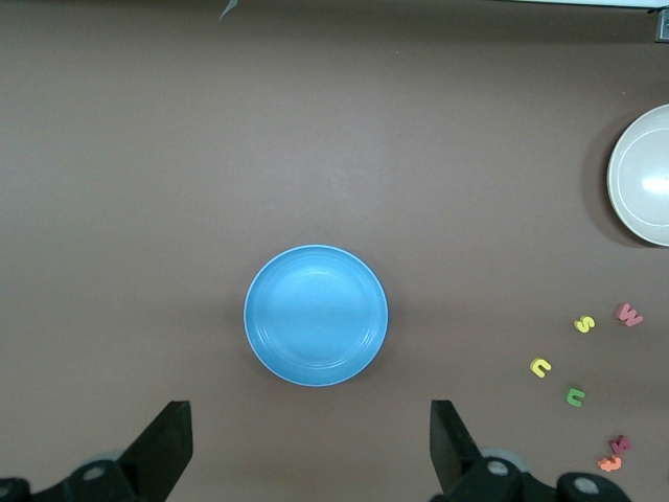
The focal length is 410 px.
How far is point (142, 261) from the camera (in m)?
0.57
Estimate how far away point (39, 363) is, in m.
0.58
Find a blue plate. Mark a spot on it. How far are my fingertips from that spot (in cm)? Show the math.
Where the fingertips would meet: pixel (312, 408), depth ≈ 16.4 cm
Blue plate: pixel (317, 307), depth ≈ 57.5 cm
Forward = object depth − fingertip depth = 57.5 − 16.4 = 41.1 cm
Right of the fingertips ≈ -1.9 cm
Down from the fingertips ≈ 1.2 cm
Total distance = √(forward² + right² + down²) = √(41.1² + (-1.9)² + 1.2²) = 41.2 cm
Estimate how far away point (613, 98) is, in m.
0.57
